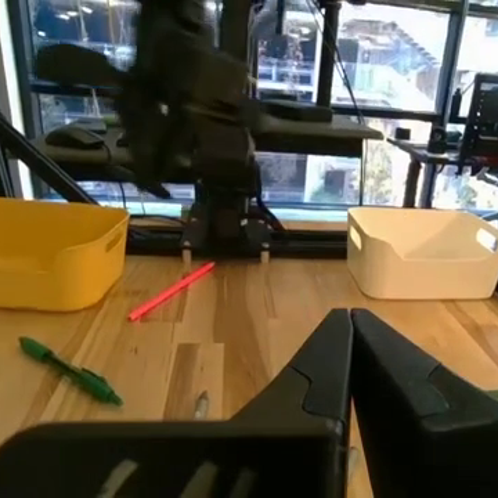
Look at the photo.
In the frame, are the gripper jaws left or right of the white bin at (400, 271)?
[A] right
[B] left
B
Which way — left or right — should the gripper slide to avoid the red stick at (169, 292)?
[A] left
[B] right
B
